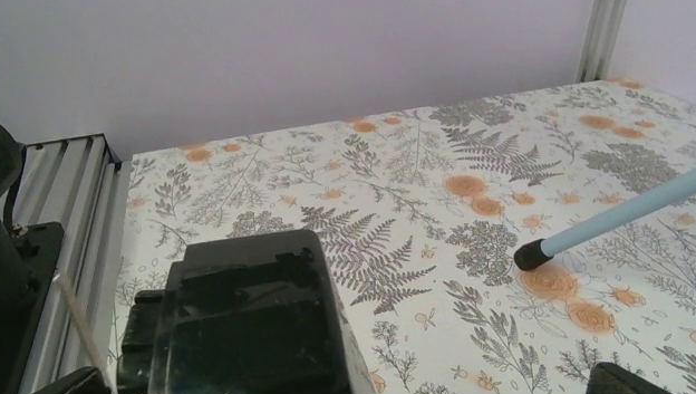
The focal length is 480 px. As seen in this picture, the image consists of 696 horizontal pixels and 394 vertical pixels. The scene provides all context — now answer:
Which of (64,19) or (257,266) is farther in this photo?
(64,19)

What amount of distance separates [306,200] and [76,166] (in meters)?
0.282

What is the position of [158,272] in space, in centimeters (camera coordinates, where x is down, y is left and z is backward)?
(6.2, 15.3, -38.2)

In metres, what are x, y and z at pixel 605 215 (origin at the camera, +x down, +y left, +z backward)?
(0.013, -0.168, -0.313)

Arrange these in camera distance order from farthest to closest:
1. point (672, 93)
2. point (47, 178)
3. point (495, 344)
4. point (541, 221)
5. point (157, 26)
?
point (672, 93), point (157, 26), point (47, 178), point (541, 221), point (495, 344)

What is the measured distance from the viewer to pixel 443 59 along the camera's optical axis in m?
0.696

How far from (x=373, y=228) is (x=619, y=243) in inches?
8.03

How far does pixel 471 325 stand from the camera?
1.065 feet

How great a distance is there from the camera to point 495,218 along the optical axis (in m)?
0.430

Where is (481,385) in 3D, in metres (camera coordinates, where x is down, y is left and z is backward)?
(0.114, -0.080, -0.283)

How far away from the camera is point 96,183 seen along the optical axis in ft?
1.756

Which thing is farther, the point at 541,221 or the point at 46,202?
the point at 46,202

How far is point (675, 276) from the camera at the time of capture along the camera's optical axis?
1.176ft

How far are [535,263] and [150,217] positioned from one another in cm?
34.5

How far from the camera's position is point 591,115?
2.025ft

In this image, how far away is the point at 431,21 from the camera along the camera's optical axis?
26.10 inches

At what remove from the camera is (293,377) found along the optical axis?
0.205ft

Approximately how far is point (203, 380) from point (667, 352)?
333mm

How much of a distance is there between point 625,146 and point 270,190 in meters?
0.394

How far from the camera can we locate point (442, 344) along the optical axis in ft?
1.022

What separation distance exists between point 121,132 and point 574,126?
56.7 cm

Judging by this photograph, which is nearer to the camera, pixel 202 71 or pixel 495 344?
pixel 495 344

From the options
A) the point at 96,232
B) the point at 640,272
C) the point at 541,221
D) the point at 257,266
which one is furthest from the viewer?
the point at 96,232
